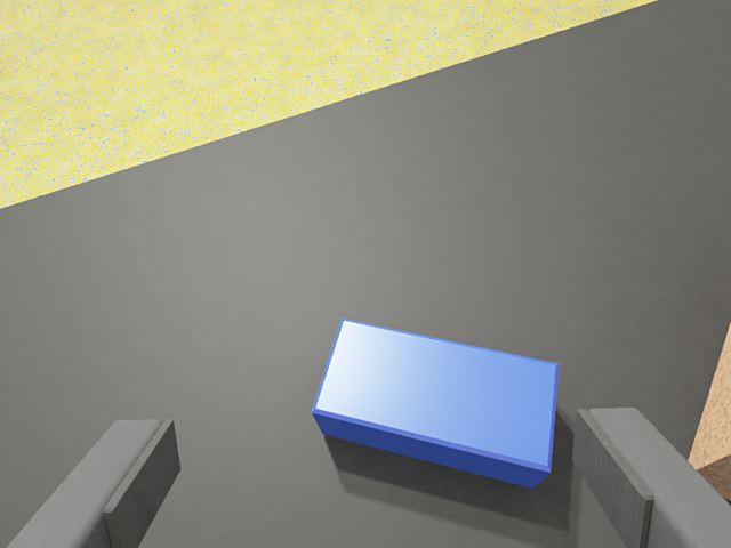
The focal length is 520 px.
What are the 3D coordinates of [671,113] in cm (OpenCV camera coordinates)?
(16.6, -8.7, 28.1)

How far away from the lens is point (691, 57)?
304mm

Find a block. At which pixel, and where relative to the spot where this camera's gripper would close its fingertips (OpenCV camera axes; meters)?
[440,402], offset (0.023, 0.003, 0.047)

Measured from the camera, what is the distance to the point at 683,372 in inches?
8.01

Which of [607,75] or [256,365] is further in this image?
[607,75]

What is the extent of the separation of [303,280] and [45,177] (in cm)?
145.8

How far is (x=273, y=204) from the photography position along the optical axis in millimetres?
265

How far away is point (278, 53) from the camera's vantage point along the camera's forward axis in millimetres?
1629

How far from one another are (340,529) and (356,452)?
27mm

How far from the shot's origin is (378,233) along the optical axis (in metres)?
0.251

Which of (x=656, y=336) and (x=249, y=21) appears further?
(x=249, y=21)

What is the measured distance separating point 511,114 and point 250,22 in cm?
169.5

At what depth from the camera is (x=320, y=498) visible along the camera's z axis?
0.188 meters

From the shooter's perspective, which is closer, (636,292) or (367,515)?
(367,515)

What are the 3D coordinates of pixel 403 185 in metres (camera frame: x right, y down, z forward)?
(0.020, -0.046, 0.266)

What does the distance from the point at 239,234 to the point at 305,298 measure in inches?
2.05

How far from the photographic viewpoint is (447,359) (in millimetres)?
182

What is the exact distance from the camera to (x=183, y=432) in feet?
0.672
